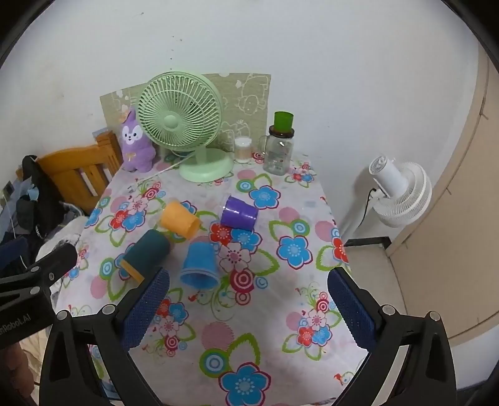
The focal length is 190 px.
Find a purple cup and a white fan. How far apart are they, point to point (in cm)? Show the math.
Purple cup: pixel (238, 215), depth ~ 39.4 cm
White fan: pixel (402, 198), depth ~ 53.9 cm
Gap in the image plane ~ 59.5 cm
Depth gap = 53.9 - 39.4 = 14.5 cm
Straight-line distance = sqrt(gap in the image plane**2 + depth gap**2) = sqrt(59.5**2 + 14.5**2) = 61.2 cm
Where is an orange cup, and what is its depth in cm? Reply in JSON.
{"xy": [177, 219], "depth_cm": 38.3}
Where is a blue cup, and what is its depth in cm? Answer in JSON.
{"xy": [203, 257], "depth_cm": 32.4}
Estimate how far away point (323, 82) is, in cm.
47.0
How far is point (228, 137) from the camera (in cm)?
62.6
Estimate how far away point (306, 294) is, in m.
0.337
